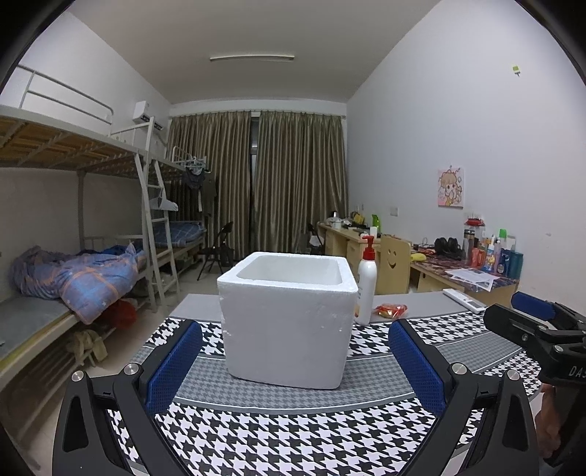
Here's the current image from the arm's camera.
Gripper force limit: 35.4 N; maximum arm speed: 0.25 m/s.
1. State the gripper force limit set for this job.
The gripper force limit is 35.4 N.
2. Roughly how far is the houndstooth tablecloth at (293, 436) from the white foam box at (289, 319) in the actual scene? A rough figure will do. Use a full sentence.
A straight line from the houndstooth tablecloth at (293, 436) to the white foam box at (289, 319) would be 0.15 m long.
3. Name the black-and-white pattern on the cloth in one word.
Houndstooth
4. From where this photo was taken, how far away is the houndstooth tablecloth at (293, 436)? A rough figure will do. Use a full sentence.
The camera is separated from the houndstooth tablecloth at (293, 436) by 0.20 m.
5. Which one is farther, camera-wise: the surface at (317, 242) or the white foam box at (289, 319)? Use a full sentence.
In terms of distance to the camera, between the surface at (317, 242) and the white foam box at (289, 319) the larger belongs to the surface at (317, 242).
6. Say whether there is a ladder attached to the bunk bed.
Yes, there is.
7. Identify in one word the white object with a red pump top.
Bottle
